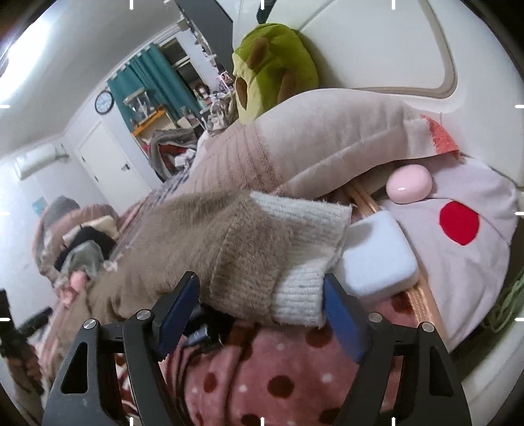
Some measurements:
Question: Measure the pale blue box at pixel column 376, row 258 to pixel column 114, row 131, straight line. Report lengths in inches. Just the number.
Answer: 146.0

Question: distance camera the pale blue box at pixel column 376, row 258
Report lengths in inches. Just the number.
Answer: 4.1

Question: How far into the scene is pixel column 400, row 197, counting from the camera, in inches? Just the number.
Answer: 5.3

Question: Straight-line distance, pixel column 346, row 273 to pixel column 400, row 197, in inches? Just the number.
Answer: 3.3

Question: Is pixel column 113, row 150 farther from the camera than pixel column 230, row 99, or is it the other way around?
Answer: pixel column 113, row 150

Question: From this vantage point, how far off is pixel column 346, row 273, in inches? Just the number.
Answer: 4.3

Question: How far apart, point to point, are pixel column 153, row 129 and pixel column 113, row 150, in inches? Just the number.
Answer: 36.8

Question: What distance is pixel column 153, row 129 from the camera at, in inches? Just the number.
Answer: 96.9

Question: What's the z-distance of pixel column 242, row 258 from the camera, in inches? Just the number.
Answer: 5.1

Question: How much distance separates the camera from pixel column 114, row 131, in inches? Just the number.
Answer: 96.4

